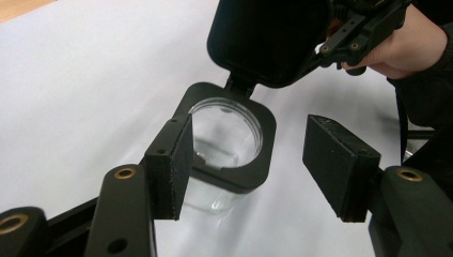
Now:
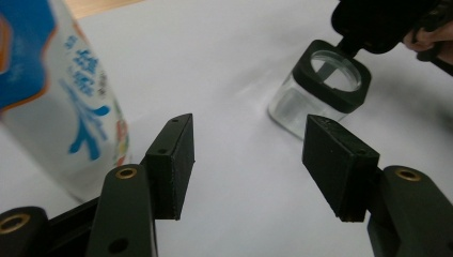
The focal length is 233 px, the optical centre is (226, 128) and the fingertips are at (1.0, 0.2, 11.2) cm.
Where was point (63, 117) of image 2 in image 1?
out of view
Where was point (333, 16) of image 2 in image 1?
[210, 46]
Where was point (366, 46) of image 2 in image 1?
[263, 80]
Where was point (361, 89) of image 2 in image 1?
[263, 152]
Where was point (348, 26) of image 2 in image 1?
[233, 57]
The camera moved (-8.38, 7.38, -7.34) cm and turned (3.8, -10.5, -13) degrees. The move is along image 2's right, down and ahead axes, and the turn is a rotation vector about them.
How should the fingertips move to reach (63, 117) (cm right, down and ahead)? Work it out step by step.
Same point in image 1: out of view, so can't triangulate
Estimated depth ≈ 10.6 cm
Right of the camera = (x − centre x) × depth / focal length = (63 − 226) × 10.6 / 233 = -7.4 cm
Down from the camera = (y − centre y) × depth / focal length = (117 − 128) × 10.6 / 233 = -0.5 cm
Offset = (right, down, depth) − fingertips = (-7.4, -0.5, 10.6) − (1.0, 0.2, 11.2) = (-8.4, -0.7, -0.6) cm
Between the fingers? no
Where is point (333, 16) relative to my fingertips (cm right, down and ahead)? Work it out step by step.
Same point in image 1: (210, 46)
Lens distortion: small
Corrected for the turn = (210, 46) rotated by (-3.8, 10.5, 13) degrees = (269, 65)
Shift in x = 269 − 333 = -64 px
Pixels from centre = 269 − 226 = 43 px
Depth = (focal length × move right − pixels from centre × move ahead) / shift = (233 × (-8.38) − 43 × (-7.34)) / (-64) = (-1952.54 − (-315.62)) / (-64) = -1636.92 / (-64) = 25.6 cm
Right of the camera ≈ 11.9 cm
Down from the camera ≈ -12.4 cm
Offset = (right, down, depth) − fingertips = (11.9, -12.4, 25.6) − (1.0, 0.2, 11.2) = (10.9, -12.6, 14.4) cm
Between the fingers? no
